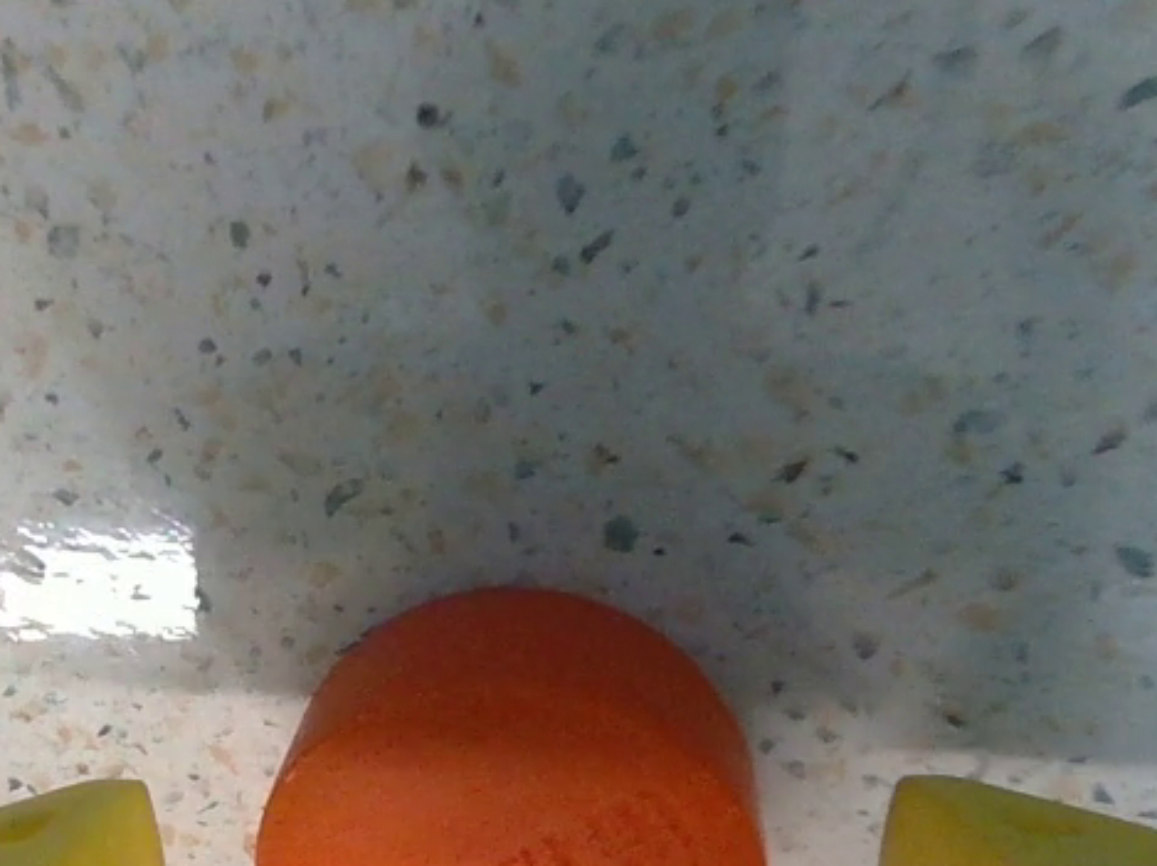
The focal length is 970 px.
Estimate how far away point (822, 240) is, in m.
0.085
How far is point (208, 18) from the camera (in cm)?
8.4
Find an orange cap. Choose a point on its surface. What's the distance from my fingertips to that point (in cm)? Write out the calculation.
Where the fingertips would meet: at (518, 827), depth ≈ 9.3 cm
Orange cap: at (509, 854), depth ≈ 9.0 cm
Ahead = object depth - fingertip depth = 9.0 - 9.3 = -0.3 cm
Right of the fingertips ≈ -0.1 cm
Down from the fingertips ≈ 0.1 cm
Distance = √(ahead² + right² + down²) = √((-0.3)² + (-0.1)² + 0.1²) = 0.3 cm
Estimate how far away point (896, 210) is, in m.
0.084
